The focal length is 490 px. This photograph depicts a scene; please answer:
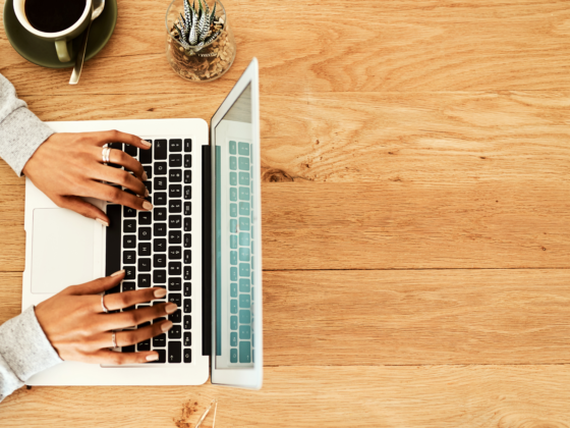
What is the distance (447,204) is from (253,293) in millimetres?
436

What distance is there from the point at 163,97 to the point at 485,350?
72cm

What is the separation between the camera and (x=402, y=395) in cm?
83

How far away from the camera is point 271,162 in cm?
87

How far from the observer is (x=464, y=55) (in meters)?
0.90

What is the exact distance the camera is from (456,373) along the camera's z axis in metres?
0.84

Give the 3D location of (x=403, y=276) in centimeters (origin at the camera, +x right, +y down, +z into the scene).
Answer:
(21, 11, 86)

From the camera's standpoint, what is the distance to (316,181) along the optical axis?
0.87 meters

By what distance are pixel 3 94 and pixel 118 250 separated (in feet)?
1.08

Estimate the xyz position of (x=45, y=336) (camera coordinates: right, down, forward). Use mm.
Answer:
(-378, 194, 762)

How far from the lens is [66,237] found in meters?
0.82

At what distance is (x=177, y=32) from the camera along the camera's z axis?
813mm

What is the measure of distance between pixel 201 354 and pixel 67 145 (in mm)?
415

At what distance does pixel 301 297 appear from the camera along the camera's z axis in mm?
847

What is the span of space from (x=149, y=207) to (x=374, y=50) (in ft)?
1.61

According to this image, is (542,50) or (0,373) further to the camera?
(542,50)

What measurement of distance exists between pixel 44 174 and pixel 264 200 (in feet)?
1.22

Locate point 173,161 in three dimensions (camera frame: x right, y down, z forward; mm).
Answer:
(-191, -90, 831)

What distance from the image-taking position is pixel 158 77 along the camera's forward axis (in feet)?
2.87
